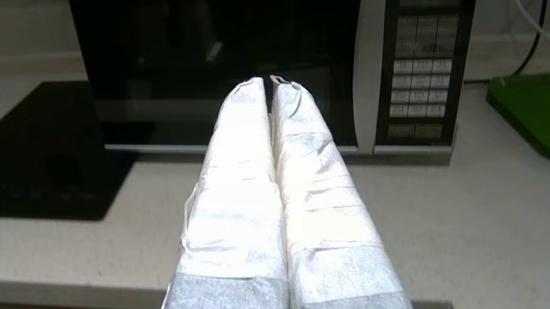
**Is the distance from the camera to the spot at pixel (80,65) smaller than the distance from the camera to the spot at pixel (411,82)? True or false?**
false

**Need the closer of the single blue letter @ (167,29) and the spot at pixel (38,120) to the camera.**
not found

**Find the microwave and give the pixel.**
(265,41)

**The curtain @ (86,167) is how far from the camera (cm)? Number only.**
not in the image

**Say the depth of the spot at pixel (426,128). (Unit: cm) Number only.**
61.6

